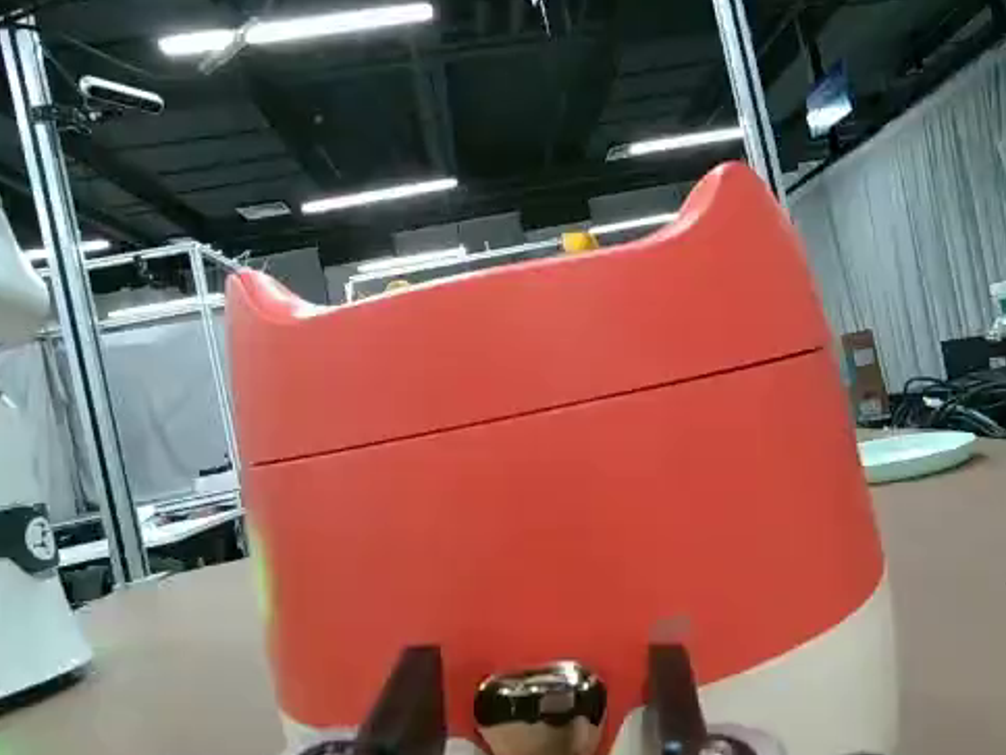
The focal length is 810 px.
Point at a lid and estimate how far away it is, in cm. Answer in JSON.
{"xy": [518, 327], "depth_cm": 15.9}
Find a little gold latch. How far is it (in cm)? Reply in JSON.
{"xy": [543, 710], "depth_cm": 15.0}
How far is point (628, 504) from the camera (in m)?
0.159
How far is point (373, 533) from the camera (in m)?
0.165
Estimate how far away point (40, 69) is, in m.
1.210
